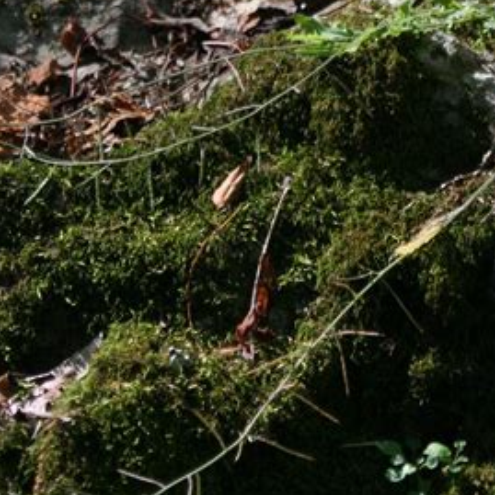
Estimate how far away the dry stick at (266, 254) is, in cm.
247.9
